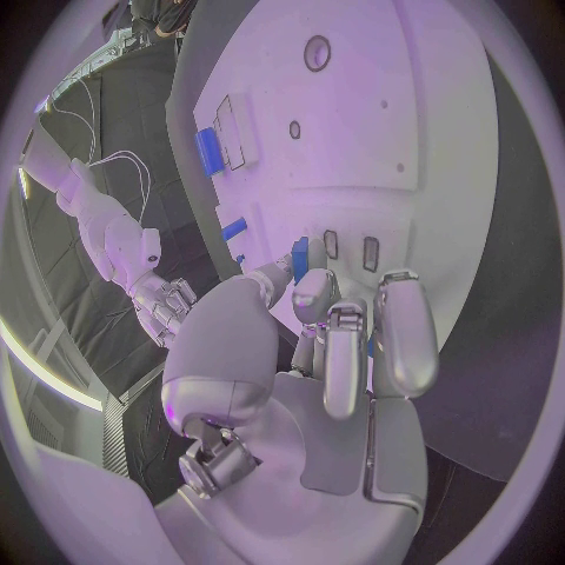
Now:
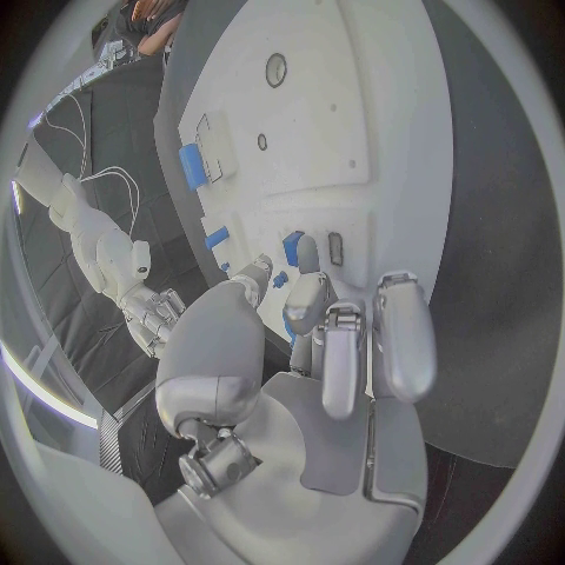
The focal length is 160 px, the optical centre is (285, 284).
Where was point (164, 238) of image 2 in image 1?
[174, 225]
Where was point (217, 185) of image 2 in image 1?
[236, 173]
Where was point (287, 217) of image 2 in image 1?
[317, 214]
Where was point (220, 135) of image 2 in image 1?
[244, 120]
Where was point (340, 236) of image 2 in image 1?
[378, 241]
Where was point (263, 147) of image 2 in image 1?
[295, 136]
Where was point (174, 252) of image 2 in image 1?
[184, 239]
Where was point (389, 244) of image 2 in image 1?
[427, 256]
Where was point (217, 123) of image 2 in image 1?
[240, 106]
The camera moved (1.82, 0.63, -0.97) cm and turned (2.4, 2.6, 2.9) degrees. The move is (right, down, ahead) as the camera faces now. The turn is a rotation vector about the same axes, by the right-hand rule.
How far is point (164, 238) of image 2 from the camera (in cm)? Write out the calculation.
Same point in image 1: (174, 225)
Lens distortion: too large to triangulate
Depth by eye ≈ 88.6 cm
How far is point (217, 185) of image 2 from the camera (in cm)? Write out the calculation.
Same point in image 1: (236, 173)
Lens distortion: too large to triangulate
Depth by eye ≈ 22.4 cm
